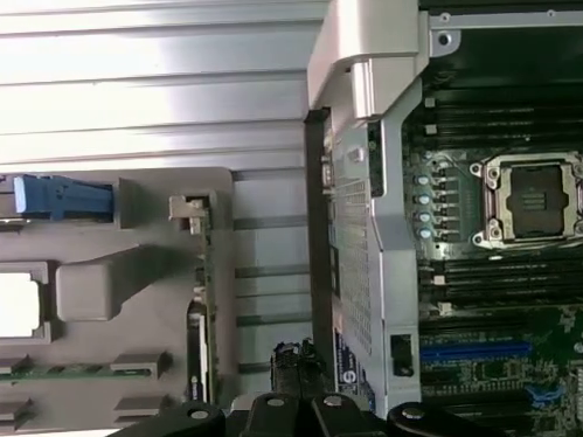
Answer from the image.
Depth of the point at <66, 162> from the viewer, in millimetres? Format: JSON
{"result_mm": 364}
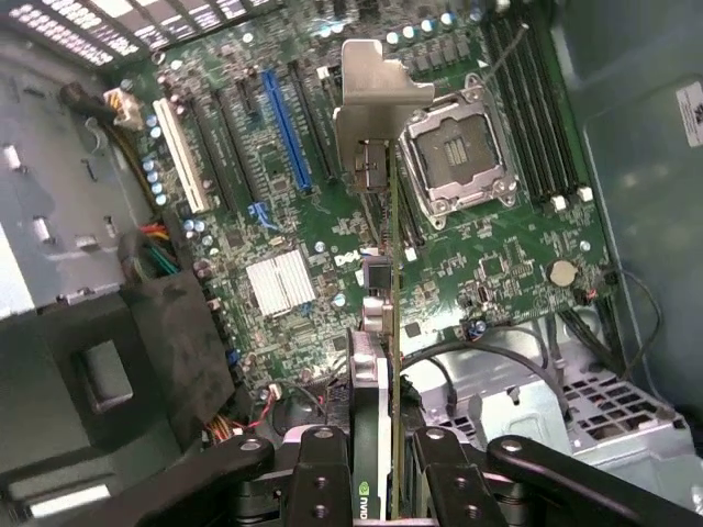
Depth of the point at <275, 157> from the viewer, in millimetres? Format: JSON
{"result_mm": 330}
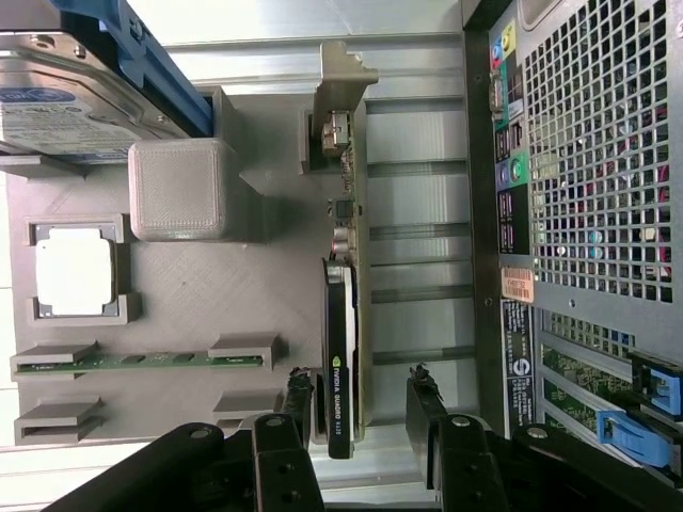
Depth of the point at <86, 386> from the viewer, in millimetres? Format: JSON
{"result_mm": 254}
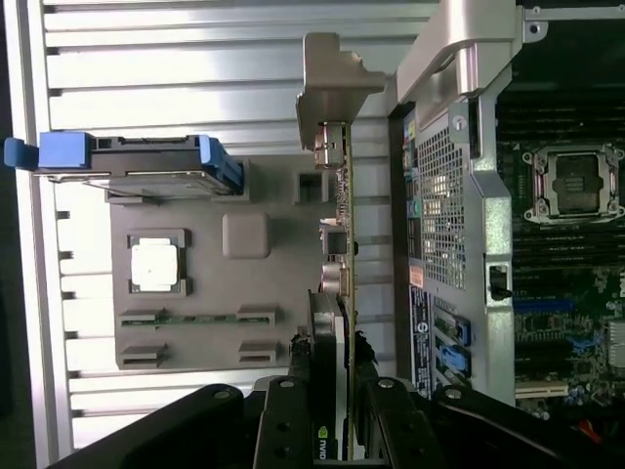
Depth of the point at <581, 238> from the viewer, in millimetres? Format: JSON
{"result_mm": 375}
